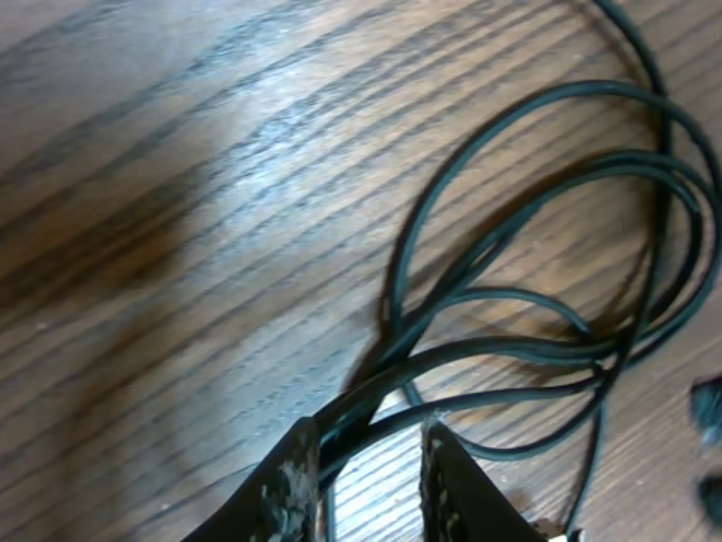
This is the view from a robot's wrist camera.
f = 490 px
Estimate how far from the lens the spot at (x=62, y=134) is. (in cm)
=> around 10.6 centimeters
Please tell me the depth of the spot at (x=321, y=334) as seen from the camera. (in cm)
=> around 13.8 centimeters
Distance, the spot at (x=321, y=334) to the spot at (x=476, y=353), in cm?
=> around 5.2 centimeters
Need depth of the spot at (x=476, y=353) from the camera. (in cm)
=> around 15.6 centimeters
From where the camera stands, is the spot at (x=20, y=200) or the spot at (x=716, y=79) closer?
=> the spot at (x=20, y=200)
Give me the depth of the spot at (x=130, y=313). (in cm)
=> around 11.9 centimeters
